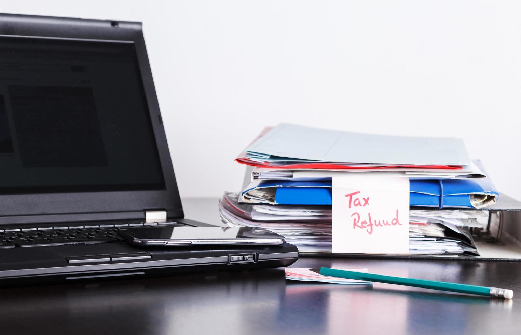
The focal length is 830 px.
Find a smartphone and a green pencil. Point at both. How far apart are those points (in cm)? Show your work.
Smartphone: pixel (199, 236), depth ~ 78.8 cm
Green pencil: pixel (417, 283), depth ~ 74.6 cm
Gap across the image ~ 20.3 cm
Depth gap = 78.8 - 74.6 = 4.2 cm
Total distance = sqrt(gap across the image**2 + depth gap**2) = sqrt(20.3**2 + 4.2**2) = 20.7 cm
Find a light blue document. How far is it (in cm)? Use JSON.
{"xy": [355, 148], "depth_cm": 97.0}
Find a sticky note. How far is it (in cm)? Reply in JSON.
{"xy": [370, 214], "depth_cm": 90.0}
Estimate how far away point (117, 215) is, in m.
0.982
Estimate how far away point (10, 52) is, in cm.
101.0
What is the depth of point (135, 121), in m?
1.047
